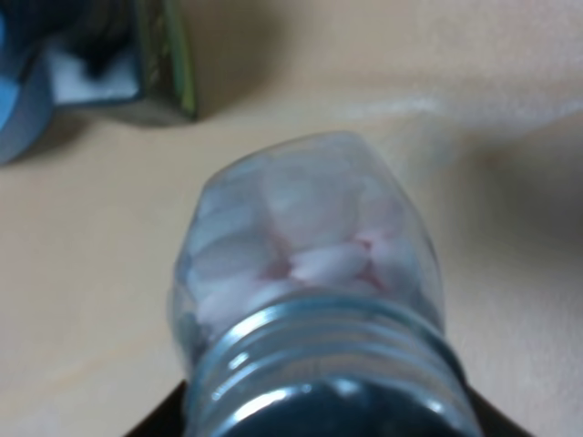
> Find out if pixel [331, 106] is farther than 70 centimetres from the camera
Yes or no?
no
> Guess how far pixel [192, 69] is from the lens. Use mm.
around 302 millimetres
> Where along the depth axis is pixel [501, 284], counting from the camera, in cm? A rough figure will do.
around 30 centimetres
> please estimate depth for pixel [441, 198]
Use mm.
around 299 millimetres
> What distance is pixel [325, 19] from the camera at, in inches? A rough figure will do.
around 12 inches
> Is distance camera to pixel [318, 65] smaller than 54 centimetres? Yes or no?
yes
